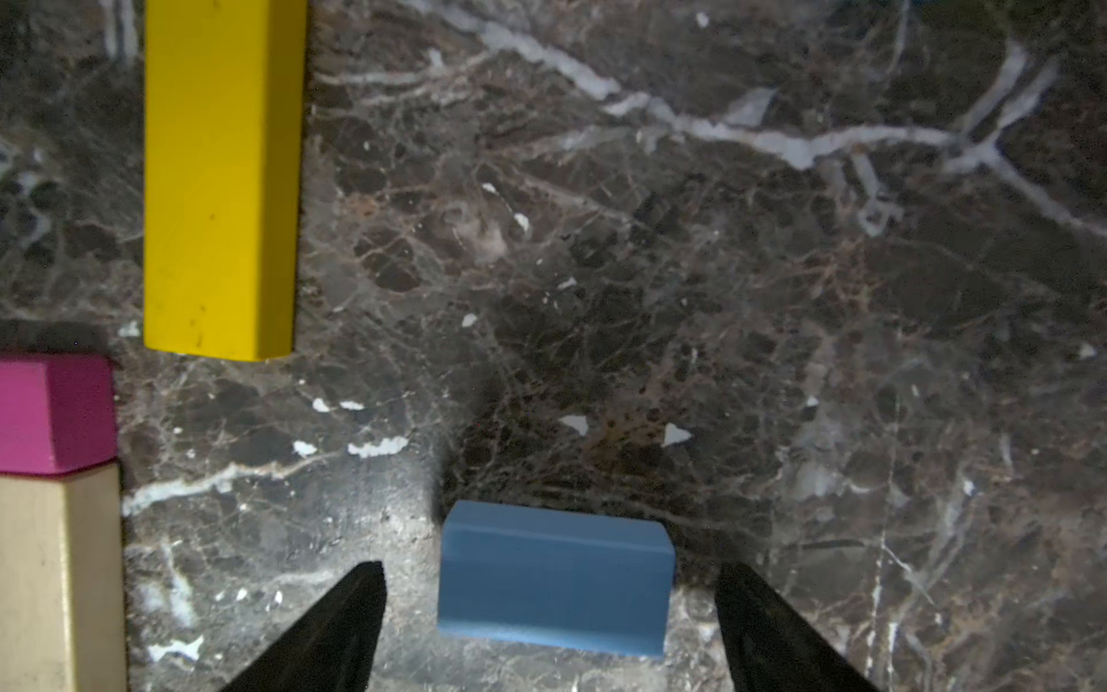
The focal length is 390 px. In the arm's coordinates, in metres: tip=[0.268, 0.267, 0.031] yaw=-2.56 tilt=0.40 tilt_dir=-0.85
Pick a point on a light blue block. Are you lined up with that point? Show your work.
Light blue block: at (551, 578)
Spot straight below the gripper: (550, 569)
Error right in the picture ≈ 0.000 m
Error up in the picture ≈ -0.002 m
Picture right, in the arm's axes = (cos(yaw), sin(yaw)) = (cos(-2.56), sin(-2.56)) = (-0.836, -0.549)
Picture up, in the arm's axes = (-sin(yaw), cos(yaw)) = (0.549, -0.836)
Move = error right × picture right + error up × picture up = 0.000 × (-0.836, -0.549) + (-0.002) × (0.549, -0.836) = (-0.001, 0.002) m
New position = tip + move = (0.268, 0.267) + (-0.001, 0.002) = (0.267, 0.269) m
Distance to move = √((-0.001)² + 0.002²) = 0.002 m
Lined up (within 0.02 m)? 0.002 < 0.02, so yes
